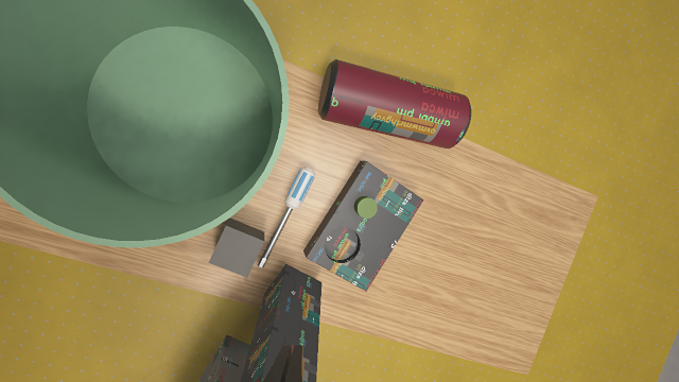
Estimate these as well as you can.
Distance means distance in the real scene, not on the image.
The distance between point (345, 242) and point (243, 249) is 98 mm.
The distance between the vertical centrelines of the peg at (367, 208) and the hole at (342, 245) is 42 mm.
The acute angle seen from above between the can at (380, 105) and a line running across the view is 12 deg.
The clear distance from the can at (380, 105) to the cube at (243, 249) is 119 mm.
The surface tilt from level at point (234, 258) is 0 deg.
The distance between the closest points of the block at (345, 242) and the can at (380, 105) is 28 mm.
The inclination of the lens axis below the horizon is 76 deg.
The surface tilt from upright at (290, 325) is 21 deg.
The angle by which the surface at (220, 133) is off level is 0 deg.
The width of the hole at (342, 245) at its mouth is 35 mm.
